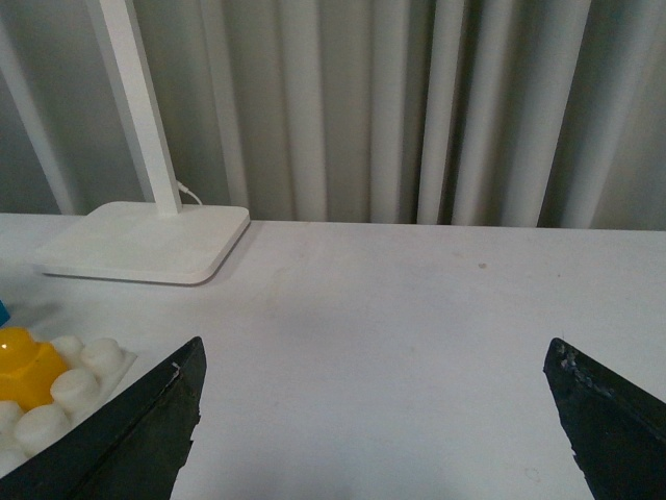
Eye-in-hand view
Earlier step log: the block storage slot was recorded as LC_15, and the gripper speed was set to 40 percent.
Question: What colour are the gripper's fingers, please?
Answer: Black or very dark grey

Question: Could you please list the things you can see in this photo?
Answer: There is a white table, a white stand with a flat base and a cable, a grey curtain, a white studded block piece with a yellow piece on it, a bit of something blue at the left edge, and two dark gripper fingers.

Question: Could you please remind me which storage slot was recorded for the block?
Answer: The block storage slot was recorded as LC_15.

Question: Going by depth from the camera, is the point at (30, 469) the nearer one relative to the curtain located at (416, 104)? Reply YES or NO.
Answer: YES.

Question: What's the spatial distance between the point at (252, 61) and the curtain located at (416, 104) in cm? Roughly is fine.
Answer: approx 21 centimeters

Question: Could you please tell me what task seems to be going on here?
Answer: It may involve handling the toy-like building blocks at the left, but the gripper is open and empty, so the exact task isn't clear.

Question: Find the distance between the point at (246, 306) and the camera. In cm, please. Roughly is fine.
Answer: It's about 39 centimeters away.

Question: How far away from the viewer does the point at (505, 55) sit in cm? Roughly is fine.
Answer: 45 centimeters, roughly.

